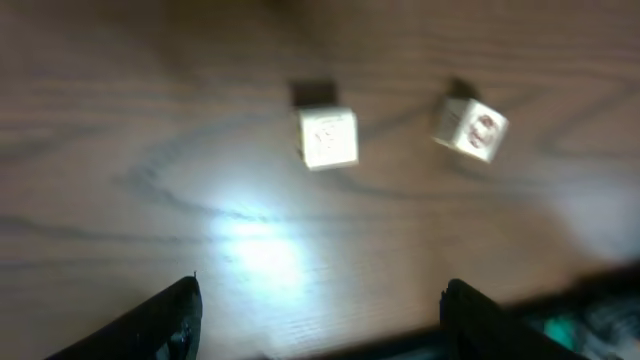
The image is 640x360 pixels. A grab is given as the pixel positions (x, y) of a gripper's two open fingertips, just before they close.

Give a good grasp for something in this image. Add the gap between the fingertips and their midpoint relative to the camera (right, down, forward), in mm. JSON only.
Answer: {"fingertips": [[446, 170], [477, 83]], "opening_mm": 63, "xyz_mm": [99, -37, 230]}

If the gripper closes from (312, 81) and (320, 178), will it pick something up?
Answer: Yes

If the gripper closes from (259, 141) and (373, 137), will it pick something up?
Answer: Yes

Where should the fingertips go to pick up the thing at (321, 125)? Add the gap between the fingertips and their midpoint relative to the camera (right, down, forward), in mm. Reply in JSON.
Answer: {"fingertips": [[276, 139], [357, 125]], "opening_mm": 52, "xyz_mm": [-3, -30, 201]}

